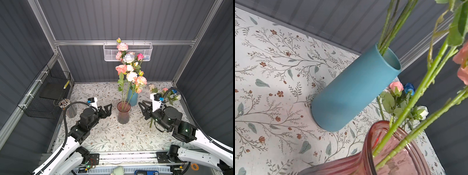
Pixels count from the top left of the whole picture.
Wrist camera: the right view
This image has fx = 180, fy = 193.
- What does the blue vase at pixel (353,91) measure lengthwise? [inches]
- About 8.8 inches
- I need the width of the blue vase at pixel (353,91). [inches]
- About 3.2 inches
- Depth of the blue vase at pixel (353,91) from the viewer? [inches]
- About 14.4 inches
